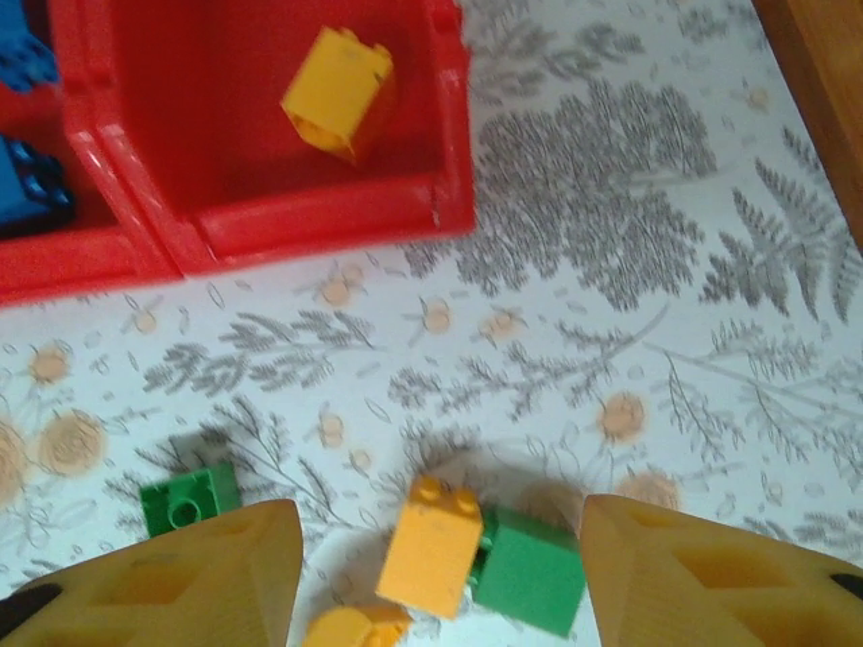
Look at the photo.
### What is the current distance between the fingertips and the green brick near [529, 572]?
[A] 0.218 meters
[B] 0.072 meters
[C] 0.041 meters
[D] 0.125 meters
D

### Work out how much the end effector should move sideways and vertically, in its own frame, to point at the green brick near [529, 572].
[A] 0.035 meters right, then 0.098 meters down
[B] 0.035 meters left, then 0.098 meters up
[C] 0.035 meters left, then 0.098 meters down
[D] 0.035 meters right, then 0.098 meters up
A

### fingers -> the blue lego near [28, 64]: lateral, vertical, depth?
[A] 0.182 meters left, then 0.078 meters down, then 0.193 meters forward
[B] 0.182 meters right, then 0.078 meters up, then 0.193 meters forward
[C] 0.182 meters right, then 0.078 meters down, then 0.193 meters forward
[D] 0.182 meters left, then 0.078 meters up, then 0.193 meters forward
D

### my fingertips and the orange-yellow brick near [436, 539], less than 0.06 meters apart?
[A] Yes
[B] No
B

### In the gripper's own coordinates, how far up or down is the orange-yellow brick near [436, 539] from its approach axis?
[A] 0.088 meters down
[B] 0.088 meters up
A

